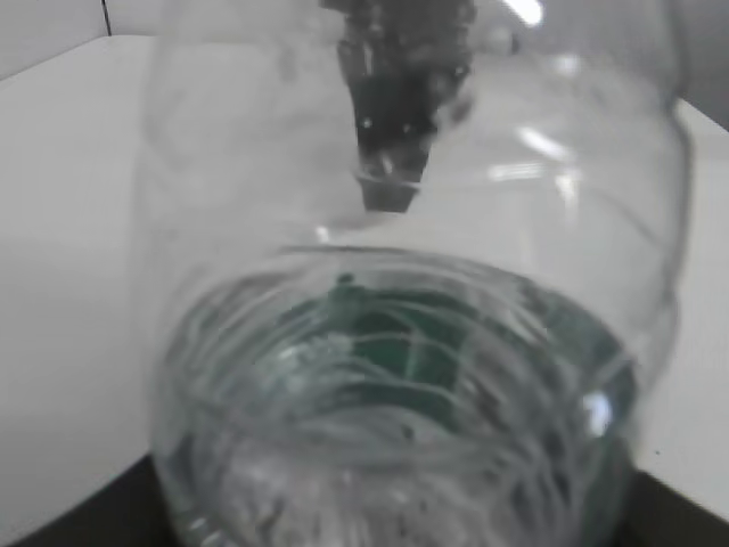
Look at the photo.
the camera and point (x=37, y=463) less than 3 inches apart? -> No.
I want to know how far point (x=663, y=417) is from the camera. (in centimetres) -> 16.9 centimetres.
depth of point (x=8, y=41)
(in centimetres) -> 48.2 centimetres.
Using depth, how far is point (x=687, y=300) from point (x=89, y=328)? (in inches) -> 9.0 inches.
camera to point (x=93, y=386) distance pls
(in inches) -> 6.9 inches.
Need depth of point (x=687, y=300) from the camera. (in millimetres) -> 227 millimetres.
